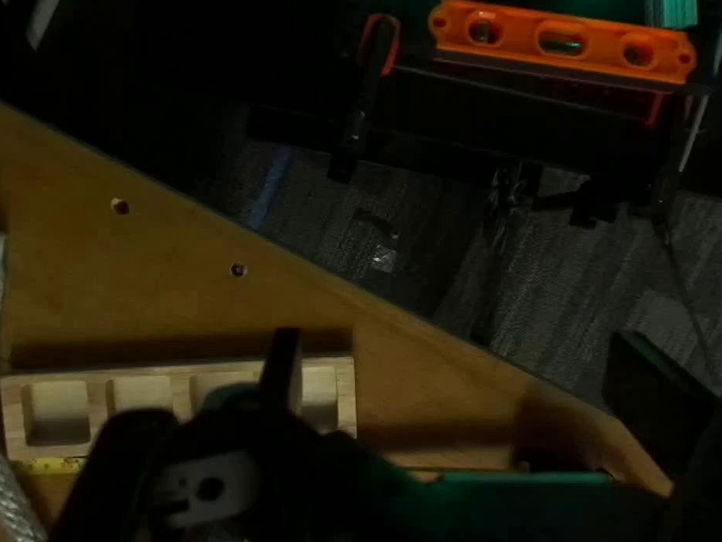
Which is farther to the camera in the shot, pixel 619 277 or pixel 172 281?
pixel 619 277

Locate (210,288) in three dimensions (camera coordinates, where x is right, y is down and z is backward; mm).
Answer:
(-94, 11, -354)

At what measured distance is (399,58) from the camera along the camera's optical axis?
41.9cm

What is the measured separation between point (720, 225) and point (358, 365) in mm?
1188

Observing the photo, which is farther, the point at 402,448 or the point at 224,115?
the point at 224,115

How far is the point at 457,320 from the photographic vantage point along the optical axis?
124.4 centimetres

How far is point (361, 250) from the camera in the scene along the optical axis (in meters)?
1.235

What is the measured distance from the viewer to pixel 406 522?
0.247ft

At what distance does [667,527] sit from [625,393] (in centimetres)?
8.2

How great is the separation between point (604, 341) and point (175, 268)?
3.691ft

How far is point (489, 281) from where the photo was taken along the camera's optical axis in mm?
1242

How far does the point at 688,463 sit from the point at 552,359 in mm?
1230

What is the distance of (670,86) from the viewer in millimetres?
398

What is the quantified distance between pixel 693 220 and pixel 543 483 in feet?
4.421

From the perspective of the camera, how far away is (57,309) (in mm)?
351

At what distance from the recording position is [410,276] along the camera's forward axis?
1238 millimetres

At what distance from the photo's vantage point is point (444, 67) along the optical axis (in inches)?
16.71

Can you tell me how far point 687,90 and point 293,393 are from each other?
0.390m

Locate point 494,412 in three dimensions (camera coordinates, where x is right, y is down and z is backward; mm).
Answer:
(86, 91, -368)

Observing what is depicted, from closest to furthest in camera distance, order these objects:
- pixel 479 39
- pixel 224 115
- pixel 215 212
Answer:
pixel 215 212
pixel 479 39
pixel 224 115

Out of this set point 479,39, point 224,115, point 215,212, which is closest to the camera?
point 215,212

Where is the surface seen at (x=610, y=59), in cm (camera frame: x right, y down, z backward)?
(17.0, -14.4, -39.4)

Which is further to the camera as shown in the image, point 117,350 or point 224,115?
point 224,115
